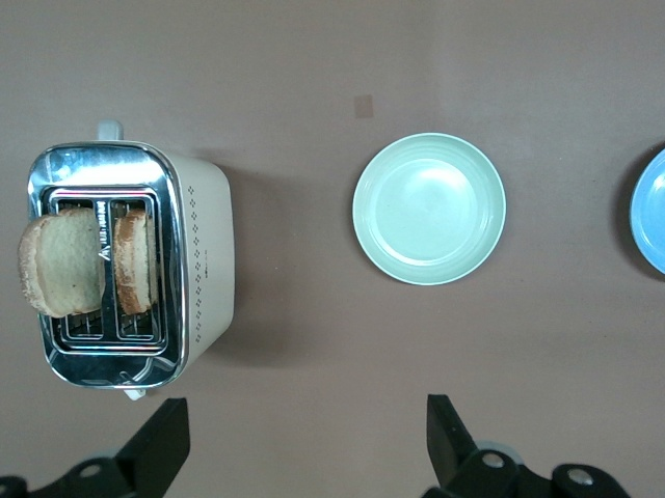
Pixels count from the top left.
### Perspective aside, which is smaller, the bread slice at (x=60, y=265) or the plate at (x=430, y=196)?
The bread slice.

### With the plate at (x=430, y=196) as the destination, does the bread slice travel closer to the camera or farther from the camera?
Farther.

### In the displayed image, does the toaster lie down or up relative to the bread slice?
Down.

